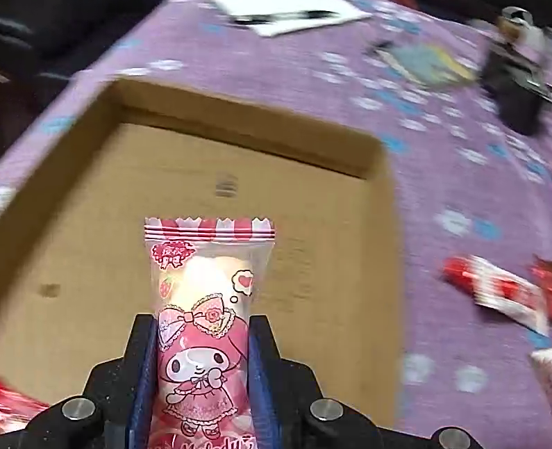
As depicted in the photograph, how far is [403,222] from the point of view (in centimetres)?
29.3

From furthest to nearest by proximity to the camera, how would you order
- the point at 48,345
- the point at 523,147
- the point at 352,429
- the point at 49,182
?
the point at 523,147 → the point at 49,182 → the point at 48,345 → the point at 352,429

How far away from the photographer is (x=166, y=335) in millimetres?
109

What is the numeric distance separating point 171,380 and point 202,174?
0.196 metres

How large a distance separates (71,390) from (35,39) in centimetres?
111.5

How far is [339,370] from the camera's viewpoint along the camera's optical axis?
210 mm

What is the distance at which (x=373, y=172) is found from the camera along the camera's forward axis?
298 mm

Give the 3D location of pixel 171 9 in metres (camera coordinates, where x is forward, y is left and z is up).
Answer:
(0.473, 0.121, 0.270)

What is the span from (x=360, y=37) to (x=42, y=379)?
19.63 inches

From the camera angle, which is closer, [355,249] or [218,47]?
[355,249]

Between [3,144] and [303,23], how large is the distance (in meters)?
1.197

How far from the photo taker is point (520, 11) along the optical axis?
1.220 m

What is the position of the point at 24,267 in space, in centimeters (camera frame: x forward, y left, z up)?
(21.0, 14.0, -2.6)

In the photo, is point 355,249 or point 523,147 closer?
point 355,249

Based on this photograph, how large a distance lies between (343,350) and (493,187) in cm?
21.8

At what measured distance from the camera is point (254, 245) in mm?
131

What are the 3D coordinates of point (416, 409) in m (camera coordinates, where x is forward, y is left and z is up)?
(0.205, -0.078, -0.097)

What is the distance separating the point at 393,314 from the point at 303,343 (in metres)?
0.049

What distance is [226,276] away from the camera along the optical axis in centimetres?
12.1

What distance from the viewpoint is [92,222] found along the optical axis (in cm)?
24.0

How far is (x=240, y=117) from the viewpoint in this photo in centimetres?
29.3

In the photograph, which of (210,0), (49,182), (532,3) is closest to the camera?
(49,182)

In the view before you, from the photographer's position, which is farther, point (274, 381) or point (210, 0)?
point (210, 0)
